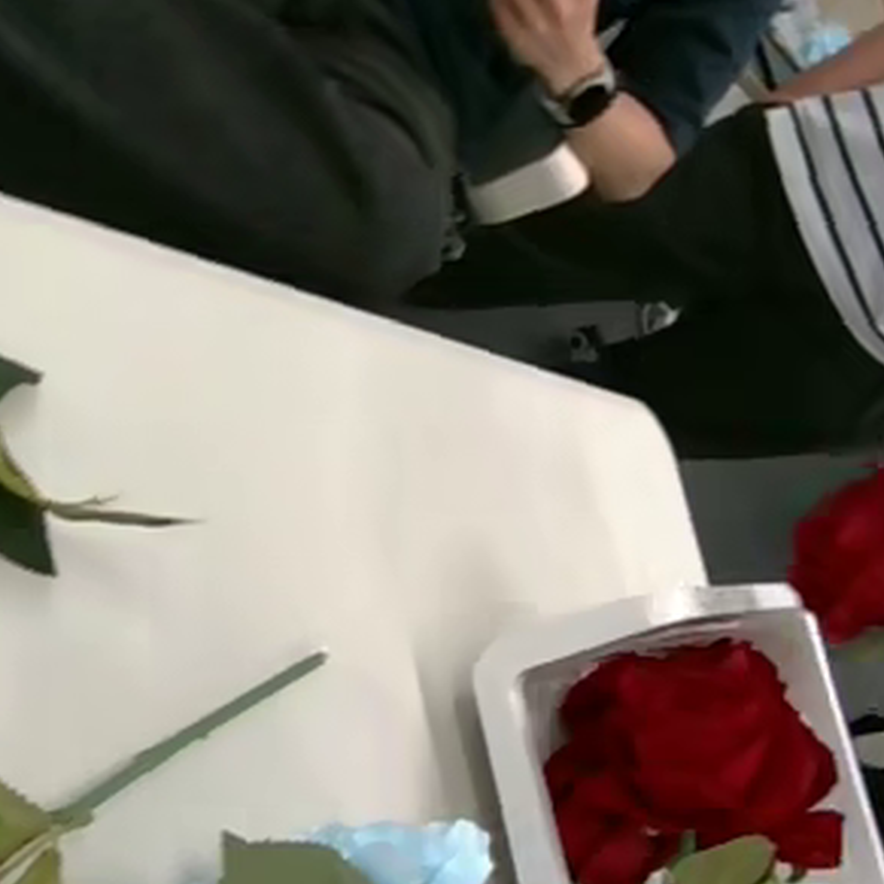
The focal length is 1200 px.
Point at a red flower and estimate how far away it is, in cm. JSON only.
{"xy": [636, 760], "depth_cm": 54.3}
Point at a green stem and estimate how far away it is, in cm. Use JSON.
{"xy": [150, 760], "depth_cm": 42.5}
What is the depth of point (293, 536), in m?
0.535
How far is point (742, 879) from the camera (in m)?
0.541
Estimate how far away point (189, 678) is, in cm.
45.6
